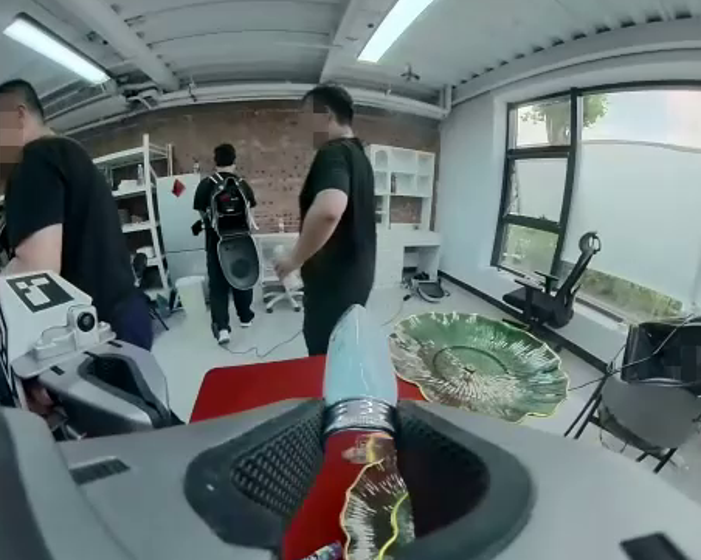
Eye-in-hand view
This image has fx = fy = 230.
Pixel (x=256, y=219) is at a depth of 3.14 metres.
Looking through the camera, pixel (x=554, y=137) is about 1.86 metres away.
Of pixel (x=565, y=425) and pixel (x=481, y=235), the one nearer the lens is pixel (x=565, y=425).
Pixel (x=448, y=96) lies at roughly 2.77 metres from the camera.
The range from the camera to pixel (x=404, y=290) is 3.14 metres.
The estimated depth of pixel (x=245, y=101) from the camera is 2.60 metres.
